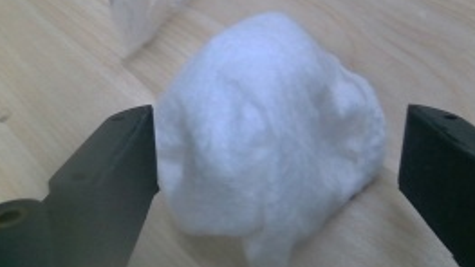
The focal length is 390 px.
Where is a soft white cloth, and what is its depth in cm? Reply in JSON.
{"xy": [270, 118], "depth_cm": 9.1}
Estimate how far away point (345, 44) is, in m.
0.15
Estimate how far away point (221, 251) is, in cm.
11.8
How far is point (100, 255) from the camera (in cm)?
6.7
